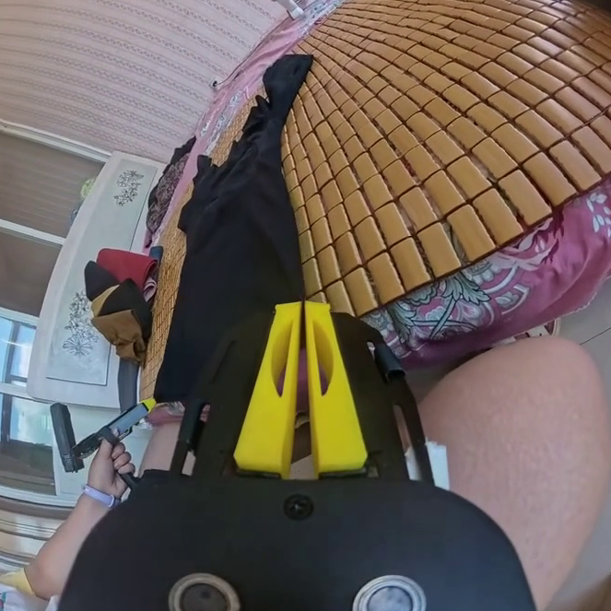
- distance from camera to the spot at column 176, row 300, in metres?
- 0.703 m
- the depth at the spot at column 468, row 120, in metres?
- 0.205 m
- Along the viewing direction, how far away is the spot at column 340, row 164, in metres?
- 0.338 m
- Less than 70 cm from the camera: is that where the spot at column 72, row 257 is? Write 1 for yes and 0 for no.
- 0
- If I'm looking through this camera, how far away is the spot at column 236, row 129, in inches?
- 31.7 in
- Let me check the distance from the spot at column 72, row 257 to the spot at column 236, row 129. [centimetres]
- 160.4 cm
